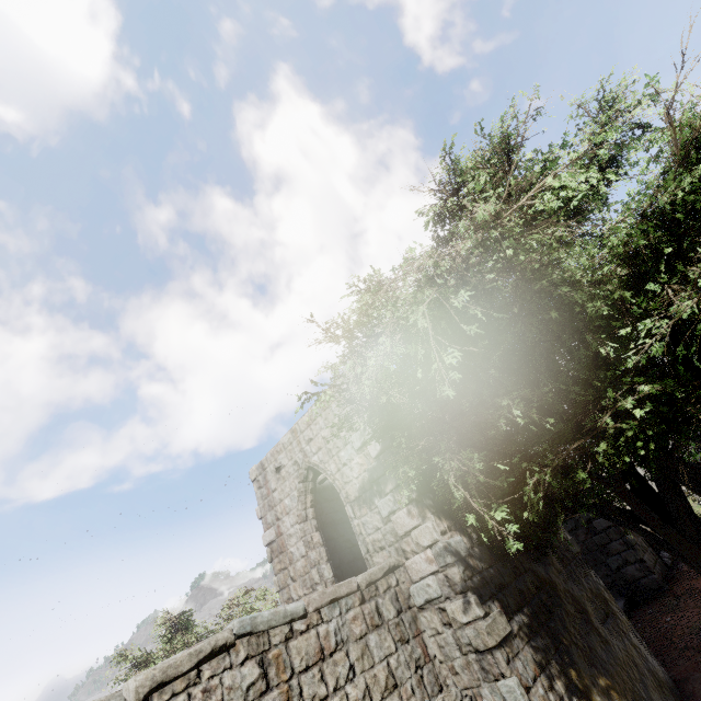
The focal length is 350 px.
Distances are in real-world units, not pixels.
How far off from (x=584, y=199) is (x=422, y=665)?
910 cm

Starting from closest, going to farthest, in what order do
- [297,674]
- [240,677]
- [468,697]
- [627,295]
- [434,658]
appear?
1. [627,295]
2. [240,677]
3. [297,674]
4. [468,697]
5. [434,658]

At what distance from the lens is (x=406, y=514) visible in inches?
291

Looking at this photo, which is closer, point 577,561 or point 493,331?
point 493,331

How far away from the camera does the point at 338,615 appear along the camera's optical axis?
19.6ft

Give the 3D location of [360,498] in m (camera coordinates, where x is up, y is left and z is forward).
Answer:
(-3.57, -0.25, 8.43)

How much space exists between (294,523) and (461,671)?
5.33 metres

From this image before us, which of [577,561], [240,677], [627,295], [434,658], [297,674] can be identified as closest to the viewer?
[627,295]

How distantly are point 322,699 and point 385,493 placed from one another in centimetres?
357

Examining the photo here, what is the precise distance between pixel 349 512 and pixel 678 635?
33.4 ft

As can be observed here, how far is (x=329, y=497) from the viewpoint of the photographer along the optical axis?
13000 millimetres

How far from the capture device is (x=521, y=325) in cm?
455

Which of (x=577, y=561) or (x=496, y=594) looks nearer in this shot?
(x=496, y=594)

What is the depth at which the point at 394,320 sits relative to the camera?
4176 millimetres

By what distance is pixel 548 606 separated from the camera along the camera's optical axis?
7461 mm

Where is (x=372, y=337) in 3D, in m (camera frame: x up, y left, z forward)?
(0.28, -0.51, 7.91)

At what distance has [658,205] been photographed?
154 inches

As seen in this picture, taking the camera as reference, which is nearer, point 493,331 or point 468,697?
point 493,331

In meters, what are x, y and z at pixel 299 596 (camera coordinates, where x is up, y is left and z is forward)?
(-6.62, 1.37, 9.43)

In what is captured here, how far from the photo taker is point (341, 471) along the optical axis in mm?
9039

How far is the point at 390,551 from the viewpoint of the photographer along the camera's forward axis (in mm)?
7613

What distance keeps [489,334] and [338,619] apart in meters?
5.32

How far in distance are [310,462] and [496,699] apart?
5.99 meters
